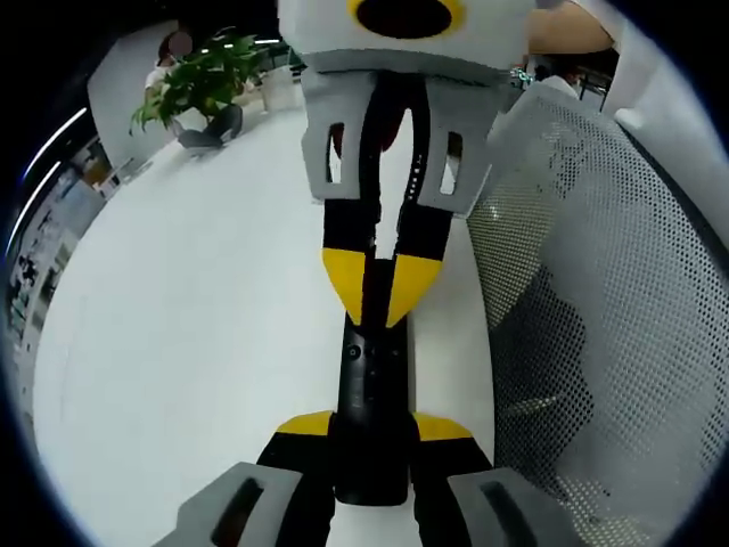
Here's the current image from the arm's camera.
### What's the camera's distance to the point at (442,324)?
0.162 metres, roughly.

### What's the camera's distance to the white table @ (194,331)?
0.158 metres, roughly.

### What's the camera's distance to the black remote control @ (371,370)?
0.136 metres, roughly.

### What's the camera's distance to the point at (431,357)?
0.150 metres, roughly.

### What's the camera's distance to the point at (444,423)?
0.089 metres, roughly.

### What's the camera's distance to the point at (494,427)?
0.123 metres, roughly.

